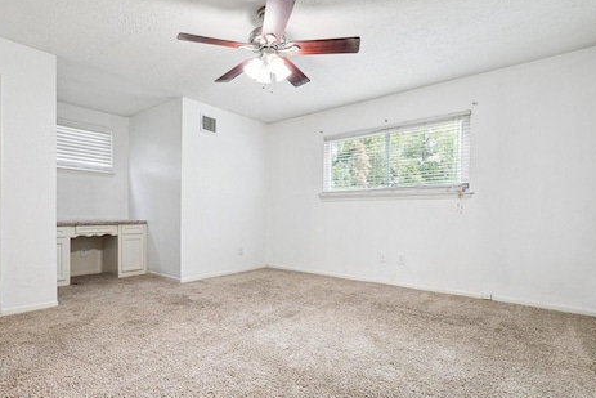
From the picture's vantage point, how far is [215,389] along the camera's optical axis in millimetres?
1574

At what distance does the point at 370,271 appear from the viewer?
4.46 meters

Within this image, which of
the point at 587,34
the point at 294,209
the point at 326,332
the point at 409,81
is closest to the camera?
the point at 326,332

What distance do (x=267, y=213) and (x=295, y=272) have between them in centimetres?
117

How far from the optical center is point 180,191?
422 centimetres

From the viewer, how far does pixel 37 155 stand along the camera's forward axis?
9.25 feet

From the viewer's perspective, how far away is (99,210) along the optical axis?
4703mm

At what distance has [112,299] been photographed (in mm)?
3169

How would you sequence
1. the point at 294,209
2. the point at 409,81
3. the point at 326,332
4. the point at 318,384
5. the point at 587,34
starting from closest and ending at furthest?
the point at 318,384
the point at 326,332
the point at 587,34
the point at 409,81
the point at 294,209

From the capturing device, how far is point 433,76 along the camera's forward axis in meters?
3.86

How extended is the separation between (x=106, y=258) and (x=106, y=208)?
0.79 metres

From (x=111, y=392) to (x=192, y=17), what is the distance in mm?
2597

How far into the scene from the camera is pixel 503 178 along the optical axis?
367 cm

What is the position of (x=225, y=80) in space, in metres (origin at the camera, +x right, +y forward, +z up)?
(-0.67, 2.93, 1.06)

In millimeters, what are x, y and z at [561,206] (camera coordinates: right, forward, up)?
(2471, 3401, -91)

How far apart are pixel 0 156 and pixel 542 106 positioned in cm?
510

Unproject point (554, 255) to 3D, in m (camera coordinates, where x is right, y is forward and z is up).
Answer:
(2.42, 3.40, -0.56)

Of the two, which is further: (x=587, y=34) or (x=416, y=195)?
(x=416, y=195)

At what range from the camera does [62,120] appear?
4.29 metres

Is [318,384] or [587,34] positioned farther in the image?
[587,34]

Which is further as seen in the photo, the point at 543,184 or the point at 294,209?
the point at 294,209

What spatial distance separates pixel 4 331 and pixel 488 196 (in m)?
4.63

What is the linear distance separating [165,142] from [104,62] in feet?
4.65
